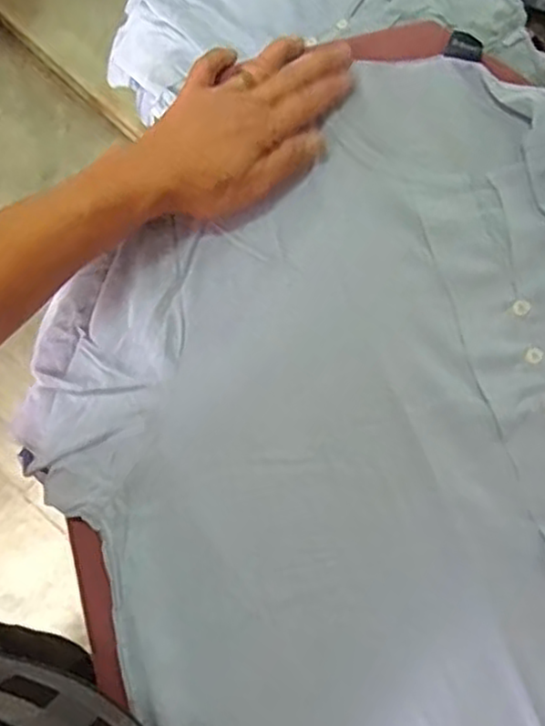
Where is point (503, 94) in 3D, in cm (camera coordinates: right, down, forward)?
(15.9, -18.5, 48.9)

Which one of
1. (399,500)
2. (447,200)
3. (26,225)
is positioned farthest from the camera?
(447,200)

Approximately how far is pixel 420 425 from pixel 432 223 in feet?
0.445

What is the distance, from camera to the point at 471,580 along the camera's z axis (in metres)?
0.414

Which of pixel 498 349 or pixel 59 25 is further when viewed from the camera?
pixel 59 25

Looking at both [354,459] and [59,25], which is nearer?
[354,459]

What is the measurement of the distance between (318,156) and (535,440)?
0.231m

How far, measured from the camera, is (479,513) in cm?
42.3

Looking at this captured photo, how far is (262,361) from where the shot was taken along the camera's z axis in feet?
1.465

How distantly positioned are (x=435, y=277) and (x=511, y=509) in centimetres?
15.1

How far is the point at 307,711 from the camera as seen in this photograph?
401mm

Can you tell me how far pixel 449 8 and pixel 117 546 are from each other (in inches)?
23.91

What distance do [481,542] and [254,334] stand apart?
18.3 centimetres

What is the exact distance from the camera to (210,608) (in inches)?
16.14

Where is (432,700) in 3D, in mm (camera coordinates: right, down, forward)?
(89, 188, 402)

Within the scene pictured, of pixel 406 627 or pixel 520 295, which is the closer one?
pixel 406 627

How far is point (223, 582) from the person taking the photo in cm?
41.6

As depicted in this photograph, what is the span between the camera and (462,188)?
480 mm

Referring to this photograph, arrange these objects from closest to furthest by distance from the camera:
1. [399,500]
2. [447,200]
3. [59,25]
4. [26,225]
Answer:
[26,225] < [399,500] < [447,200] < [59,25]

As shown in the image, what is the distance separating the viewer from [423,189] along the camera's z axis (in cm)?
48.0

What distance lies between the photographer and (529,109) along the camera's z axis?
1.559 ft

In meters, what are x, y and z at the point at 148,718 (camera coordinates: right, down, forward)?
(-0.066, 0.188, 0.387)

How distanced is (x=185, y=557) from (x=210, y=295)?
0.522 ft
